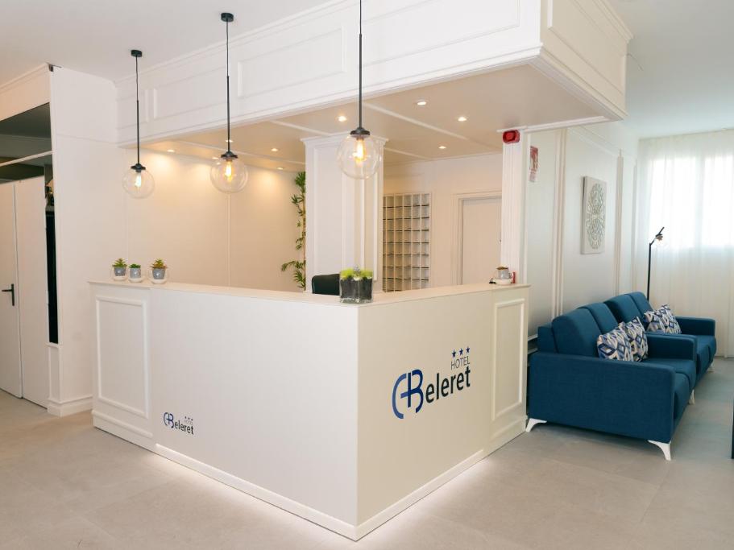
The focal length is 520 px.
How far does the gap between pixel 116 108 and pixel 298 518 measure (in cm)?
408

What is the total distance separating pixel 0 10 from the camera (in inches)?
132

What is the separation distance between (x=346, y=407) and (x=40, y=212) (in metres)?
3.69

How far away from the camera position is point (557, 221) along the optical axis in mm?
5045

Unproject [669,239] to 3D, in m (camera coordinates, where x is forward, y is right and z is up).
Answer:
(7.39, 4.27, 0.50)

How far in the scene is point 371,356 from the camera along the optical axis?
2586 mm

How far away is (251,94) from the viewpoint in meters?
3.78

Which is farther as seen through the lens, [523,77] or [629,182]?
[629,182]

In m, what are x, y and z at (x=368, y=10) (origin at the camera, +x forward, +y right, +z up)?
(3.11, 0.01, 1.59)

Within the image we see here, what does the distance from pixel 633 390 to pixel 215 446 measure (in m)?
2.90

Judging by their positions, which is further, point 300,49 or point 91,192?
point 91,192

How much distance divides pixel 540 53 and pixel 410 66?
2.40ft

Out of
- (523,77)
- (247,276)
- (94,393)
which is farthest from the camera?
(247,276)

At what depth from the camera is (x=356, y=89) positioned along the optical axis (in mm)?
3228

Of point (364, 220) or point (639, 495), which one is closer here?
point (639, 495)

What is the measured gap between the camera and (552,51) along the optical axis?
2693 millimetres

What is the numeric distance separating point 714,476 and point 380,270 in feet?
10.4

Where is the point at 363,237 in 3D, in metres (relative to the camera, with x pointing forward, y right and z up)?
(5.07, -0.03, 0.36)

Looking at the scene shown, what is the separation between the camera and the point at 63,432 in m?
4.06

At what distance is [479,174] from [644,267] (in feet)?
11.1

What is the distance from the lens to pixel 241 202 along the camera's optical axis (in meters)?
6.21

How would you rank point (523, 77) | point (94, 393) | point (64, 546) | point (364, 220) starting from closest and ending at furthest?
point (64, 546)
point (523, 77)
point (94, 393)
point (364, 220)

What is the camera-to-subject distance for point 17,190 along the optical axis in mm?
4870
